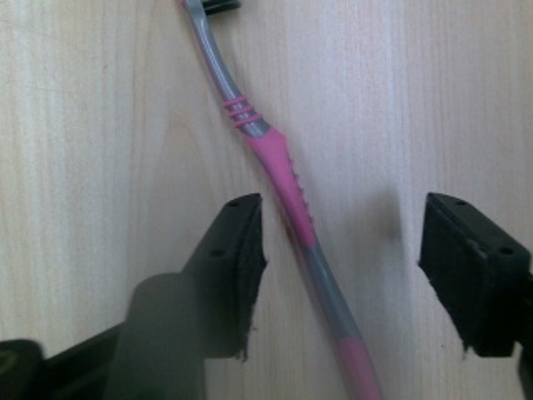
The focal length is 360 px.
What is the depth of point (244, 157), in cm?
12.1
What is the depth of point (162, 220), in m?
0.119
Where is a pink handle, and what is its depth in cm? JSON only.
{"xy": [268, 145], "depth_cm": 11.7}
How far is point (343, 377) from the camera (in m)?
0.127
